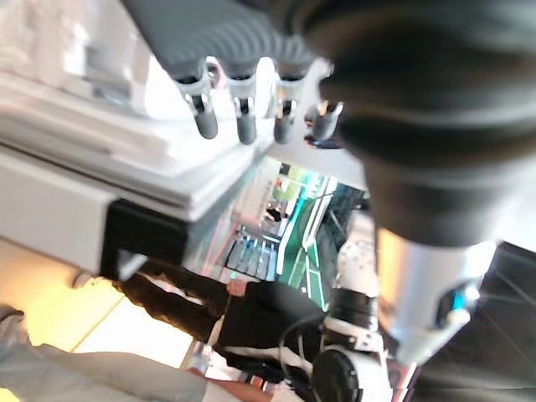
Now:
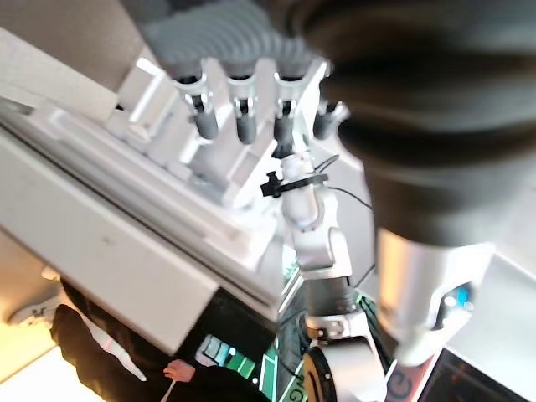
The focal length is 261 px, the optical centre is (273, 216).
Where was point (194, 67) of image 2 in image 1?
on the gripper
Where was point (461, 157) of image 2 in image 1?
on the gripper
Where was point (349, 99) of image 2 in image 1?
on the gripper
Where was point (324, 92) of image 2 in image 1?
on the gripper
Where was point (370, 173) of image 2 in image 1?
on the gripper
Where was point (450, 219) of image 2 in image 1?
on the gripper
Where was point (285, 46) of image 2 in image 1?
on the gripper
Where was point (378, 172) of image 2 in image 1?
on the gripper
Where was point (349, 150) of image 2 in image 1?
on the gripper
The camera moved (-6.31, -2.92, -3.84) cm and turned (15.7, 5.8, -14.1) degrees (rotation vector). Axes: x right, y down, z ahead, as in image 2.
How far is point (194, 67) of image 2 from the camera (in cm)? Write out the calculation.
Same point in image 1: it moves with the camera, so can't triangulate
Depth by eye ≈ 10.0 cm
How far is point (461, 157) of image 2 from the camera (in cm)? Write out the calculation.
Same point in image 1: it moves with the camera, so can't triangulate
Depth by eye ≈ 5.4 cm
